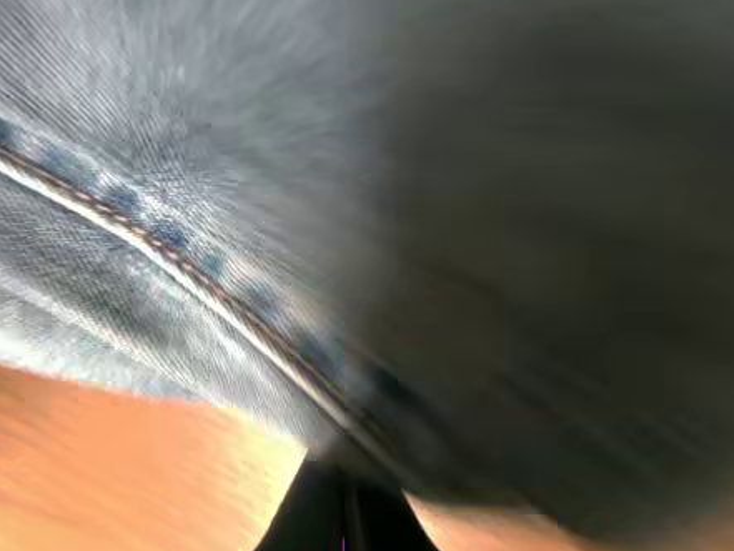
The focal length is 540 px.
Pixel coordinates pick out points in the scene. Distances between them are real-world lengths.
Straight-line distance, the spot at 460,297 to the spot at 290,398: 37 millimetres.
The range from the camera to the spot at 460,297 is 91 millimetres.
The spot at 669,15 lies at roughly 69 millimetres from the camera.
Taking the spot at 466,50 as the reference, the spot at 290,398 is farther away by 25 millimetres.
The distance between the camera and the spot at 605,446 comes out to 93 millimetres.
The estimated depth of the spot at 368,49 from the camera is 80 millimetres.
